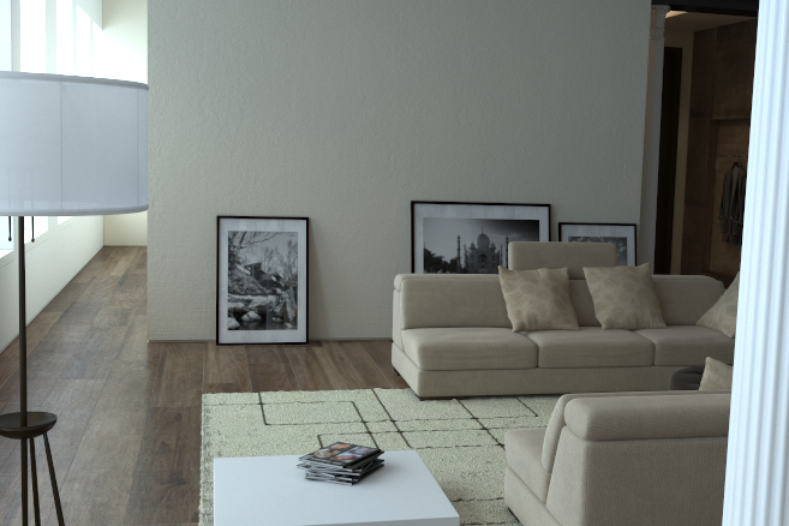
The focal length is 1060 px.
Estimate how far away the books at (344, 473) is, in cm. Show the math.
Endpoints: (304, 473), (383, 466)
Physical size ≈ 33.7 cm
Size in the image = √((383 − 304)² + (473 − 466)²) = 79 px
Depth = focal length × physical size ÷ size in the image = 1060 × 33.7 ÷ 79 = 452.2 cm
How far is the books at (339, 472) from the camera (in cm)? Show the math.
Endpoints: (304, 473), (384, 465)
Physical size ≈ 33.9 cm
Size in the image = √((384 − 304)² + (473 − 465)²) = 80 px
Depth = focal length × physical size ÷ size in the image = 1060 × 33.9 ÷ 80 = 449.2 cm
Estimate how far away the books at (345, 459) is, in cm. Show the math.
Endpoints: (299, 457), (382, 461)
Physical size ≈ 35.4 cm
Size in the image = √((382 − 299)² + (461 − 457)²) = 83 px
Depth = focal length × physical size ÷ size in the image = 1060 × 35.4 ÷ 83 = 452.1 cm
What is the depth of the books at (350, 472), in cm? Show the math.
Endpoints: (306, 473), (383, 465)
Physical size ≈ 33.0 cm
Size in the image = √((383 − 306)² + (473 − 465)²) = 77 px
Depth = focal length × physical size ÷ size in the image = 1060 × 33.0 ÷ 77 = 454.3 cm
